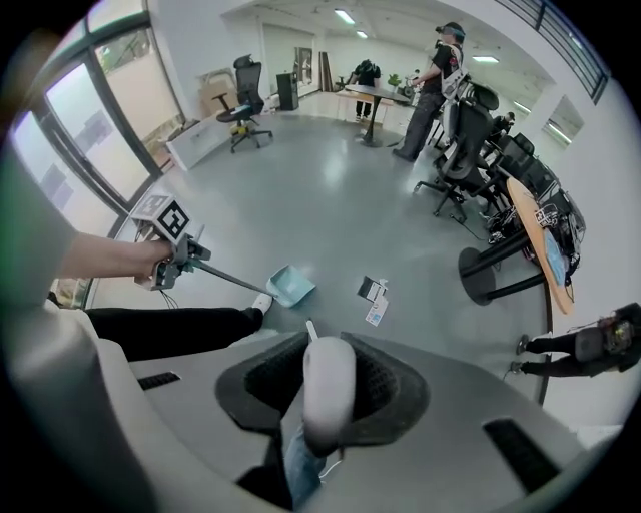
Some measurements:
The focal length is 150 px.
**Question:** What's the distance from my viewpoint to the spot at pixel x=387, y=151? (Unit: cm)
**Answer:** The camera is 178.6 cm from the spot at pixel x=387, y=151.

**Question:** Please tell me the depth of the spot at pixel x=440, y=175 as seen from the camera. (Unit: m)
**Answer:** It's about 1.136 m away.

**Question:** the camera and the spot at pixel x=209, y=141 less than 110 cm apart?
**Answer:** no

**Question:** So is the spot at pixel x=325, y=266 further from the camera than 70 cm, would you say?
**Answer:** yes

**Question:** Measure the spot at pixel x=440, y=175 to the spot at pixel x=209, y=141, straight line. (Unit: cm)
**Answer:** It's about 317.9 cm.

